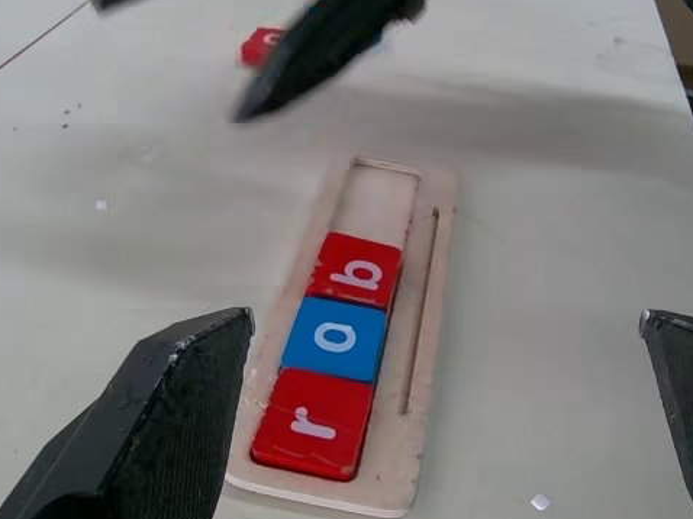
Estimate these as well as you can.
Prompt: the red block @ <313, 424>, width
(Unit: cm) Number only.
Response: 3.1

